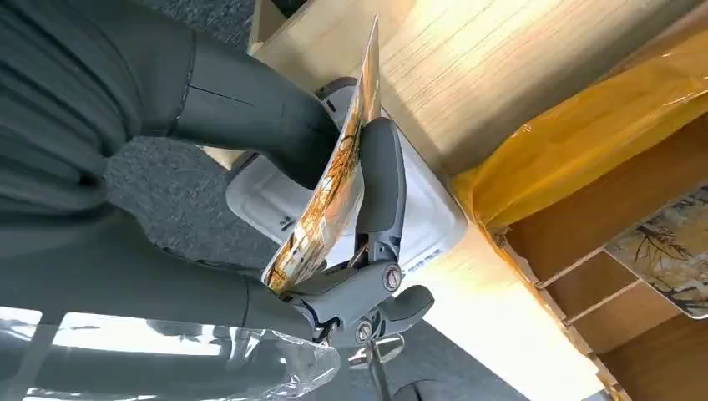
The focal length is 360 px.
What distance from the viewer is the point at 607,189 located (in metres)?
0.17

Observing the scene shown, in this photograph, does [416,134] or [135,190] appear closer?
[416,134]

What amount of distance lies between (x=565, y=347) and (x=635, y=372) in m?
0.20

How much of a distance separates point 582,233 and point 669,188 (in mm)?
37

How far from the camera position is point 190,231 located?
3.462ft

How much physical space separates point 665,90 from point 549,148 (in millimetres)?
46

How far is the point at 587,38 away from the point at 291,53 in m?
0.15

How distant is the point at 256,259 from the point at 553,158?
112.6cm

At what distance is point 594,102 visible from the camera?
0.16 metres

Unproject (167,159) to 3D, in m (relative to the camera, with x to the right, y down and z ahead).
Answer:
(-0.471, -0.108, 0.904)

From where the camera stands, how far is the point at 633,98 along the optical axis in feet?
0.50

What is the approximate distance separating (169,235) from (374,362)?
1.01m

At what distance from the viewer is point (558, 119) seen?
0.558 ft

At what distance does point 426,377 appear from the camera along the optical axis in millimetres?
1971

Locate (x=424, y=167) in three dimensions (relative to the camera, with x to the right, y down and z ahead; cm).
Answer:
(3.5, -1.8, 18.3)

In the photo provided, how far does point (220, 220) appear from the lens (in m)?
1.06

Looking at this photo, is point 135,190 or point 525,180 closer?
point 525,180

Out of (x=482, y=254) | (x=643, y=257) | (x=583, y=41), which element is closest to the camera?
(x=643, y=257)

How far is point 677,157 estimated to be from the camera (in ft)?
0.51

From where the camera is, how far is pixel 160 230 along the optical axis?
3.382 ft

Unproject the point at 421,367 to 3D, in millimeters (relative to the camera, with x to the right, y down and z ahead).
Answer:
(350, 864, 1892)

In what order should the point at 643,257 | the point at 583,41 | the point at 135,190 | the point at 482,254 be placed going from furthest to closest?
the point at 135,190, the point at 482,254, the point at 583,41, the point at 643,257

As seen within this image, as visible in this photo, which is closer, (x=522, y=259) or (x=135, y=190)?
(x=522, y=259)
